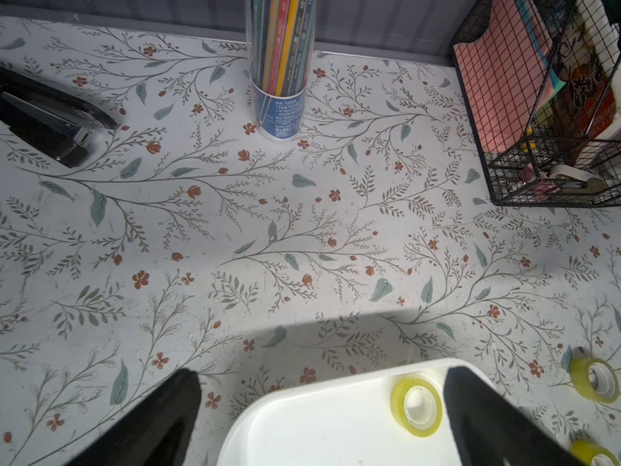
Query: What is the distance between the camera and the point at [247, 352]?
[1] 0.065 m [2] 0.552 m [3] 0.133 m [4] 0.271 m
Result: [4] 0.271 m
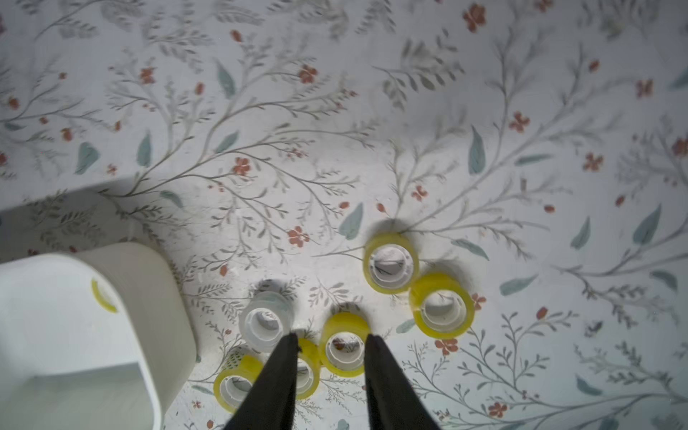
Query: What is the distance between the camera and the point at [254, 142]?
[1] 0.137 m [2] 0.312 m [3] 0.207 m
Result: [3] 0.207 m
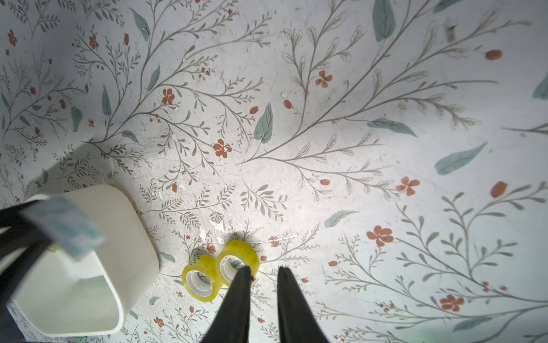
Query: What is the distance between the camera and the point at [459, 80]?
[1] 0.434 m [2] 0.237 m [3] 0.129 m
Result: [3] 0.129 m
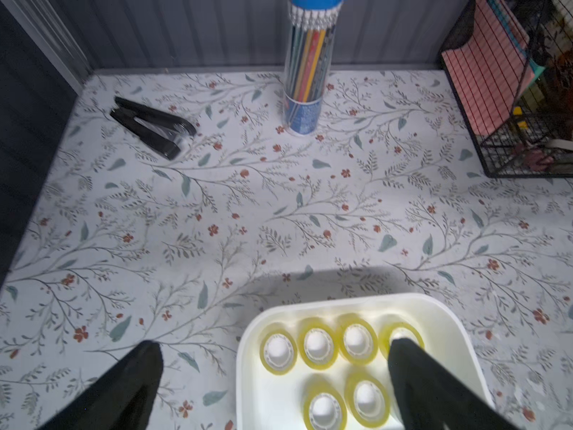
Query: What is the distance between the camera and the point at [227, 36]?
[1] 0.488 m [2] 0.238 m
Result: [1] 0.488 m
